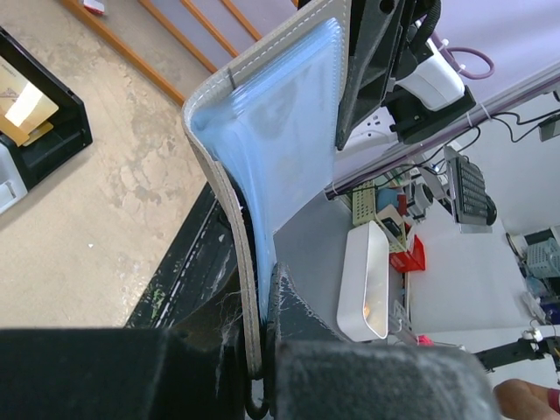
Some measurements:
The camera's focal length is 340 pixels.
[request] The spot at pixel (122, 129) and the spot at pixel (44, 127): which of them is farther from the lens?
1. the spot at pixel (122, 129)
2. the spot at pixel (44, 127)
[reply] 1
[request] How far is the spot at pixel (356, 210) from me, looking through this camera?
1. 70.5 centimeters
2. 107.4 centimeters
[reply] 2
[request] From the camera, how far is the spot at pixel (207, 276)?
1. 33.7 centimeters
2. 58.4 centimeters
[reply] 2
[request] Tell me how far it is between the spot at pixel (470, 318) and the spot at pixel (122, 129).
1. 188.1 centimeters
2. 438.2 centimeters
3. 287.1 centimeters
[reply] 3
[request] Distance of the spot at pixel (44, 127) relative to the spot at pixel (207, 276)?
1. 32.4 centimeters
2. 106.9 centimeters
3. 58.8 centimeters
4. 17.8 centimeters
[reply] 1
